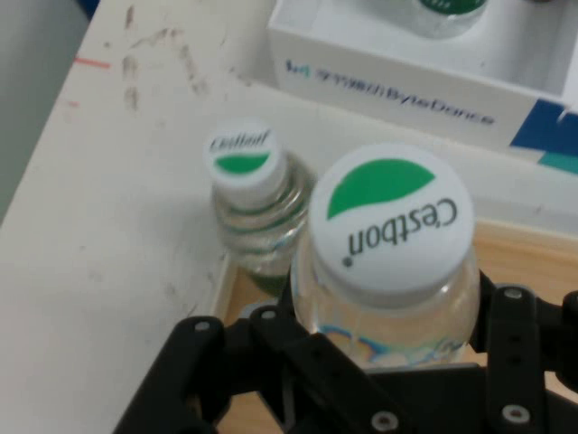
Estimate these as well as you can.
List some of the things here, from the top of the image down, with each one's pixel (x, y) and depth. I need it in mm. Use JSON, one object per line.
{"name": "white cardboard box", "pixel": [508, 84], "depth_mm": 346}
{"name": "wooden tray", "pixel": [546, 263], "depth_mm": 384}

